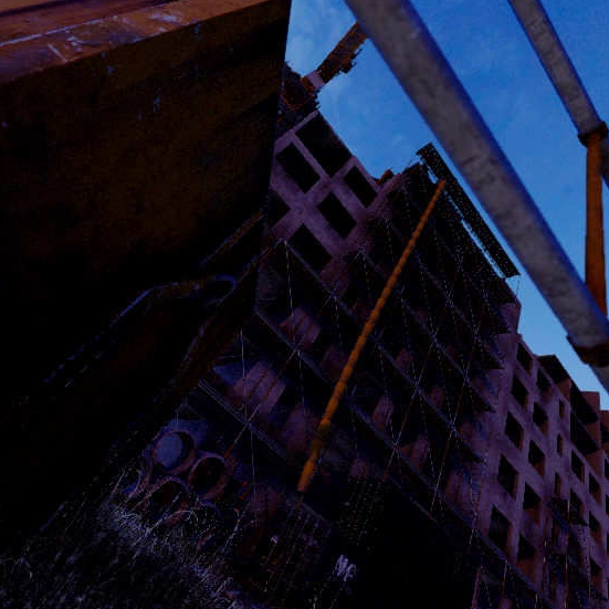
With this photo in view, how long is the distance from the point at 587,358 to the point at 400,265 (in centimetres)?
2281

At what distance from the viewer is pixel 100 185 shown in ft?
2.61

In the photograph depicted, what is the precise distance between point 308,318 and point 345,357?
331cm

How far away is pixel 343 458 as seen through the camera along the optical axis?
953 inches

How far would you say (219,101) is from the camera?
1.00m

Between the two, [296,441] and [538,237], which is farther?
[296,441]

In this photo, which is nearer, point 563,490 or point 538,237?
point 538,237

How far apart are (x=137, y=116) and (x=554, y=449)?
43.4m

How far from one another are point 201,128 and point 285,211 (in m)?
21.8

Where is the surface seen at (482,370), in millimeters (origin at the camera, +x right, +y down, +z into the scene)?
(14941, 5528, 29571)

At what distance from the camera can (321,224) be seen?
877 inches

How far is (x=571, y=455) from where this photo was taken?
3774 centimetres

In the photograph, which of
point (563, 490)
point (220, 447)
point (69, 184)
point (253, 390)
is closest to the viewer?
point (69, 184)

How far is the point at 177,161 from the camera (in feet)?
3.22

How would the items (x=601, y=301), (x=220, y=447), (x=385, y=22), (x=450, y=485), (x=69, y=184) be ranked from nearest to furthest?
(x=385, y=22)
(x=601, y=301)
(x=69, y=184)
(x=220, y=447)
(x=450, y=485)

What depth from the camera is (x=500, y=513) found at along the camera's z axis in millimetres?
26570

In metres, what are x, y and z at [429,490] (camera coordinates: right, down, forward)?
(7.32, 10.83, 21.01)

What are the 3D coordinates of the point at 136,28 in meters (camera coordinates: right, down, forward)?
(-0.35, -0.57, 0.72)

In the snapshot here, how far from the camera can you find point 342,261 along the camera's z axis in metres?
22.3

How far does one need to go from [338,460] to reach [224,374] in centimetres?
1039

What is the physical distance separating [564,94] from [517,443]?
136 feet

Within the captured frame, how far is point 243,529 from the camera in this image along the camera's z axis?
50.5 ft

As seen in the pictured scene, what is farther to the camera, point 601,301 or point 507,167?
point 601,301
